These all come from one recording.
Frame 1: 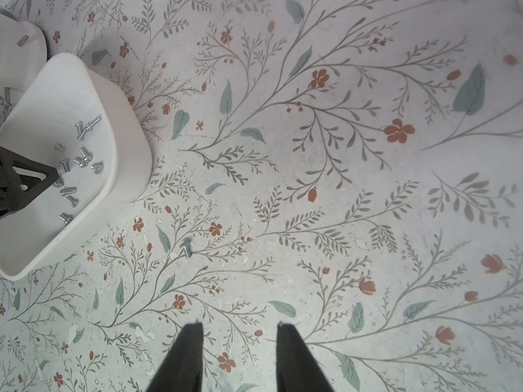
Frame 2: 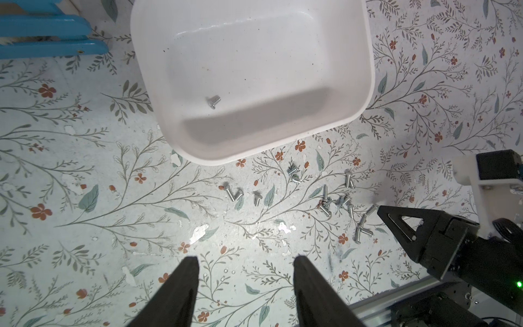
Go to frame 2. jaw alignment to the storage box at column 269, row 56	2 centimeters to the right; 10 centimeters up
